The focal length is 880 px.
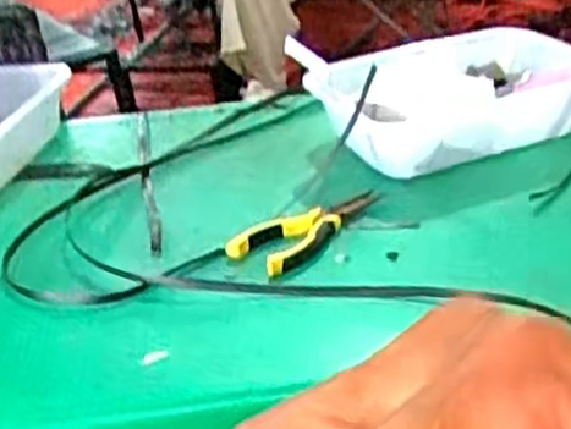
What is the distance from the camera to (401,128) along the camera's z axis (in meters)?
0.847

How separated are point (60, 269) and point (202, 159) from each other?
0.230m

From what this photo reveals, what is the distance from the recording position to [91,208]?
88.6 centimetres

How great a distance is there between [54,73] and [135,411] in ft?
1.922

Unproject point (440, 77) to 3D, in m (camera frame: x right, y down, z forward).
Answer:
(0.153, -0.134, 0.873)

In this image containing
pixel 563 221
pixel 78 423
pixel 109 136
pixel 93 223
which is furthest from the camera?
pixel 109 136

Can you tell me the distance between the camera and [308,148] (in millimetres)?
965

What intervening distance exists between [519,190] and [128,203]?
0.378m

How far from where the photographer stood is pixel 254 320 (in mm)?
682

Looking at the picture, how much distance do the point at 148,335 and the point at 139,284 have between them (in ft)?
0.218

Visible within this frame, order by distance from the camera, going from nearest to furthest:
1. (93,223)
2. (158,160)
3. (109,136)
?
(93,223) → (158,160) → (109,136)

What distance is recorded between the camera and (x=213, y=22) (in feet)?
8.646

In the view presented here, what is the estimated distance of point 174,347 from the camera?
2.198 ft

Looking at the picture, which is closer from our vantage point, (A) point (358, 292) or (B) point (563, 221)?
(A) point (358, 292)

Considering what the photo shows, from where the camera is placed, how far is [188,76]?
2299 millimetres

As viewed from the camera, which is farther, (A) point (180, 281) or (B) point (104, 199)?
(B) point (104, 199)

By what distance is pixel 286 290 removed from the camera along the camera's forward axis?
71.6cm

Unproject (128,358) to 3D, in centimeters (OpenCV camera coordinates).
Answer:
(-11.7, 10.9, 66.9)

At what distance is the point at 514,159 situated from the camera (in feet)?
2.868

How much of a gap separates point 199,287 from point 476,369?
1.967 feet

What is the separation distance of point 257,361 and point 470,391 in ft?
1.720

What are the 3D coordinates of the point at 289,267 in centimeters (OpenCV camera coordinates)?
(0.3, 4.5, 74.8)

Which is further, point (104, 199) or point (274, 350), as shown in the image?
point (104, 199)
